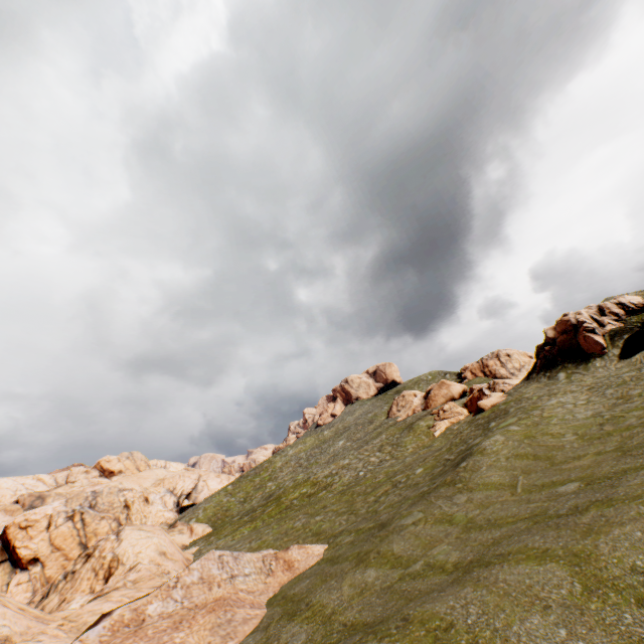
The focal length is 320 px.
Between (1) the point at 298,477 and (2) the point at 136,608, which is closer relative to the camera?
(2) the point at 136,608

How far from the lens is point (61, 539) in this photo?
188 ft

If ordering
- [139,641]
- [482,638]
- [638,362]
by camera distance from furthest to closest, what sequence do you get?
[638,362] → [139,641] → [482,638]

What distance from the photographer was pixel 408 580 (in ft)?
31.6

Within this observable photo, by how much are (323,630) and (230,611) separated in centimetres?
511

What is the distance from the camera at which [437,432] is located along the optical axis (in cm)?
5062

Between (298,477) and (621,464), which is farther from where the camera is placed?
(298,477)

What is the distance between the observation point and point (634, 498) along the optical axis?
309 inches

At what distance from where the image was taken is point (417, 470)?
93.5ft

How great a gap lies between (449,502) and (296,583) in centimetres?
778

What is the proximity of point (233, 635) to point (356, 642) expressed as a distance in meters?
6.99

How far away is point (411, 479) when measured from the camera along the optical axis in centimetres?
2675

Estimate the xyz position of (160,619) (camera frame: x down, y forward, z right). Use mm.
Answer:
(11319, 12258, -6148)

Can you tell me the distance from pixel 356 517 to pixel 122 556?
2205 centimetres

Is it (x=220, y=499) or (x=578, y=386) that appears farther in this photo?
(x=220, y=499)

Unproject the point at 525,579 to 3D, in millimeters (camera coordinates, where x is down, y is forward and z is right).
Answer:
(4987, 6246, 3953)

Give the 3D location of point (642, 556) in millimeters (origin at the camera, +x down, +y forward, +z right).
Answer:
(4293, 5883, 5855)

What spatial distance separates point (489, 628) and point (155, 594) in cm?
1416

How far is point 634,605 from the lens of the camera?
5008 millimetres

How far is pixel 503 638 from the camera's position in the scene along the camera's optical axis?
5.10 meters

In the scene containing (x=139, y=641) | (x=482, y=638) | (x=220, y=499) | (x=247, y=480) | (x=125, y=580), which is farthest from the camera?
(x=247, y=480)

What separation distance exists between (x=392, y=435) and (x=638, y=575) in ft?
186

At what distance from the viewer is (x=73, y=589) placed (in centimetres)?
2762
